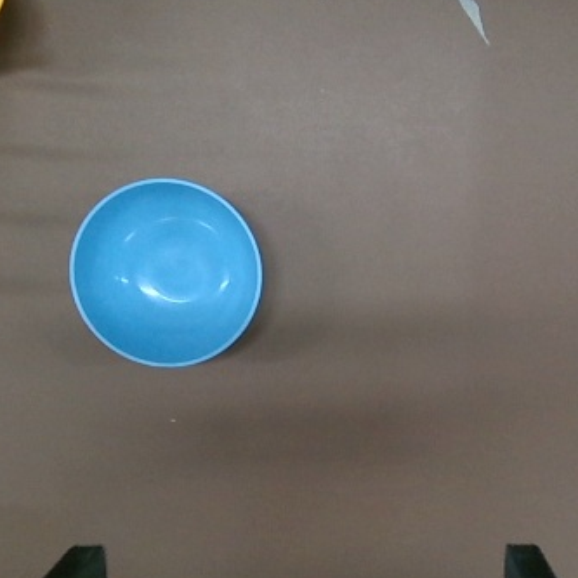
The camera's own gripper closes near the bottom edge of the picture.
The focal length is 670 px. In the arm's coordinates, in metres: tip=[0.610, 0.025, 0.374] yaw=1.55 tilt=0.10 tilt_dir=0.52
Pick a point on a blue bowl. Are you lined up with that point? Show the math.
Blue bowl: at (165, 257)
Where the gripper would land: (314, 302)
Gap right in the picture ~ -0.113 m
Gap up in the picture ~ 0.040 m
Picture right, in the arm's axes = (cos(yaw), sin(yaw)) = (cos(1.55), sin(1.55)) = (0.021, 1.000)
Picture up, in the arm's axes = (-sin(yaw), cos(yaw)) = (-1.000, 0.021)
Move = gap right * picture right + gap up * picture up = -0.113 * (0.021, 1.000) + 0.040 * (-1.000, 0.021) = (-0.042, -0.112) m
Goal = tip + move = (0.610, 0.025) + (-0.042, -0.112) = (0.568, -0.087) m
Length of the move = sqrt((-0.042)**2 + (-0.112)**2) = 0.120 m
Lined up (within 0.02 m)? 0.120 >= 0.02, so no
